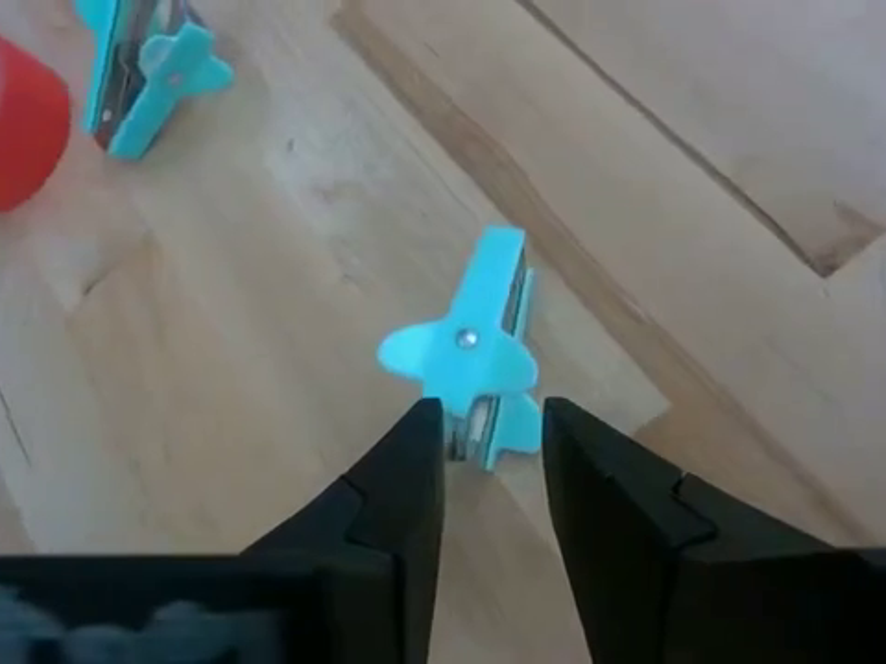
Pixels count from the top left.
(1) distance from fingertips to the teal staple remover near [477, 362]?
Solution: roughly 1.3 inches
